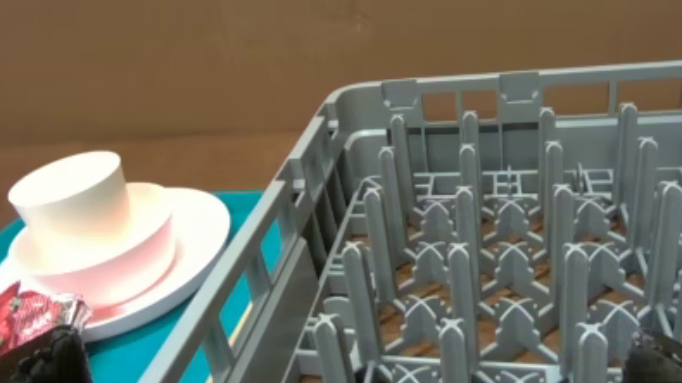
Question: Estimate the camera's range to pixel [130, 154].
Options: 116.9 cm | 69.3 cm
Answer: 69.3 cm

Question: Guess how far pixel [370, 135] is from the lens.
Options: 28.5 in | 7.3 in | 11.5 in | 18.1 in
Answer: 18.1 in

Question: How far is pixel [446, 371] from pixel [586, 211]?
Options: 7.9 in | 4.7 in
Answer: 7.9 in

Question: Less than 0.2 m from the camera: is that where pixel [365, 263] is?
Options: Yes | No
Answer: No

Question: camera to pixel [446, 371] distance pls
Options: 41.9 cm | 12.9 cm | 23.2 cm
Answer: 23.2 cm

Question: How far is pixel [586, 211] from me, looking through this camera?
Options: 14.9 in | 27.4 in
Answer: 14.9 in

